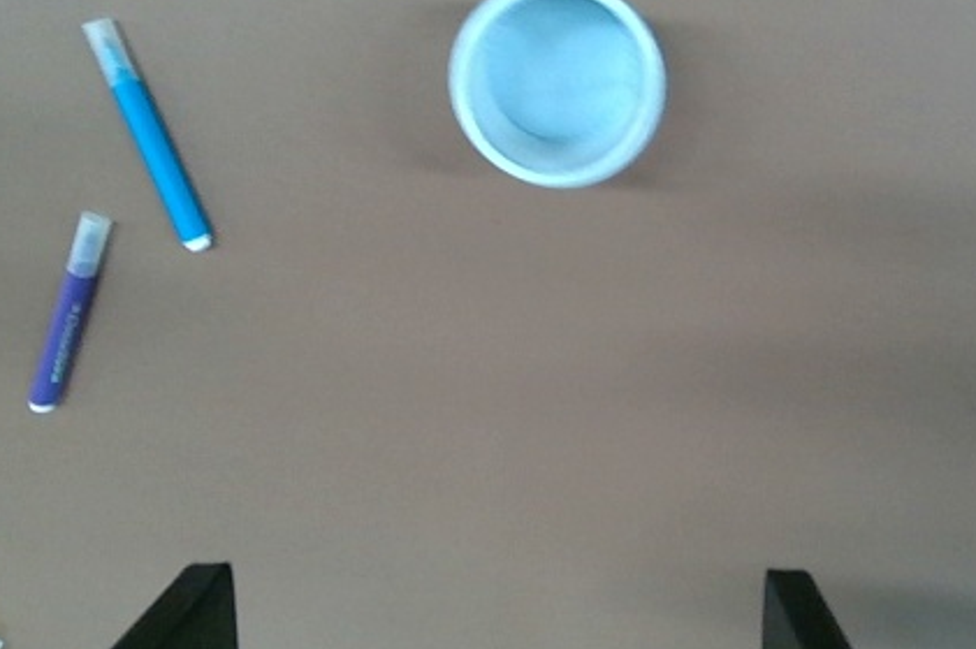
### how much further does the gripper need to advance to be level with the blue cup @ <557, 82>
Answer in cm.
Roughly 33.5 cm.

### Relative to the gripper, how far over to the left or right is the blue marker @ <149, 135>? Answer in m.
0.217 m to the left.

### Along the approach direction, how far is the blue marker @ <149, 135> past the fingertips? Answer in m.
Approx. 0.343 m.

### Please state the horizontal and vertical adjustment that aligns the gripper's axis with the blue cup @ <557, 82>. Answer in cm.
0.8 cm to the right; 12.0 cm up.

